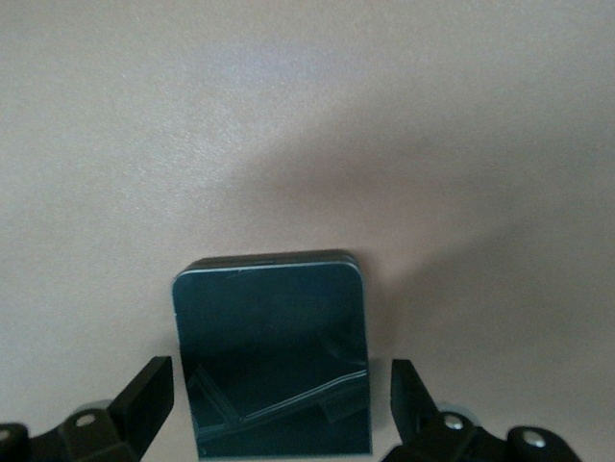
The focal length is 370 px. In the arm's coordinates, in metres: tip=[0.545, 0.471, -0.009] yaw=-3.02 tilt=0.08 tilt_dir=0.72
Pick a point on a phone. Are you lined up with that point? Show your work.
Phone: at (272, 352)
Spot straight below the gripper: (285, 368)
Offset right in the image ≈ -0.002 m
Offset up in the image ≈ 0.017 m
Image right, in the arm's axes = (cos(yaw), sin(yaw)) = (cos(-3.02), sin(-3.02)) = (-0.993, -0.121)
Image up, in the arm's axes = (-sin(yaw), cos(yaw)) = (0.121, -0.993)
Move = offset right * image right + offset up * image up = -0.002 * (-0.993, -0.121) + 0.017 * (0.121, -0.993) = (0.004, -0.017) m
New position = tip + move = (0.545, 0.471) + (0.004, -0.017) = (0.549, 0.454) m
Distance to move = sqrt(0.004^2 + (-0.017)^2) = 0.017 m
Lined up (within 0.02 m)? 0.017 < 0.02, so yes
